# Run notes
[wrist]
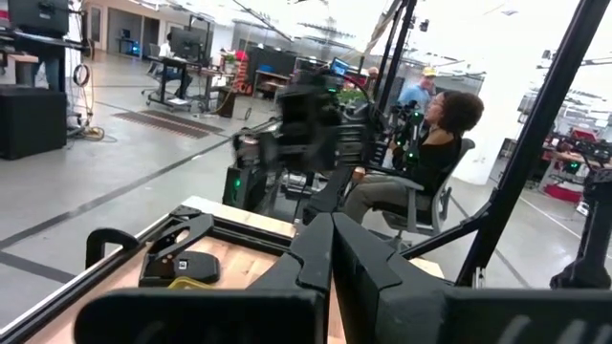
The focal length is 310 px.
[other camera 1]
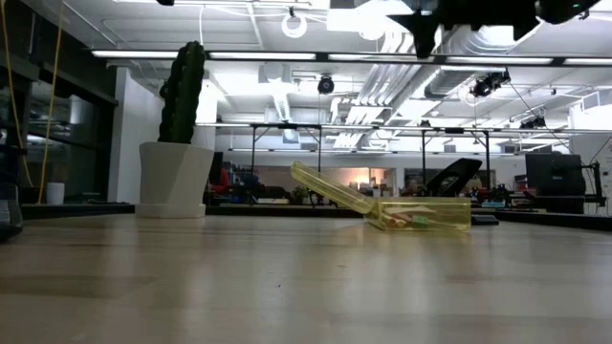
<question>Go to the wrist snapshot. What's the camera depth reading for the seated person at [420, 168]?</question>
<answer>193 cm</answer>
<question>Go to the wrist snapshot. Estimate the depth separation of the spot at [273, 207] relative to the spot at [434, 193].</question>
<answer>75 cm</answer>
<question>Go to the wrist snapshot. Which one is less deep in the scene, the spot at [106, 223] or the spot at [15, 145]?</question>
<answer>the spot at [106, 223]</answer>
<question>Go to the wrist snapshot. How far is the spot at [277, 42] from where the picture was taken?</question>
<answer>538 cm</answer>
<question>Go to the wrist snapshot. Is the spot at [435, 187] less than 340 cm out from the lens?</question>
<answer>yes</answer>
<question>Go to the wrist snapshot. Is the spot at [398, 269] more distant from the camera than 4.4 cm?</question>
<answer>yes</answer>
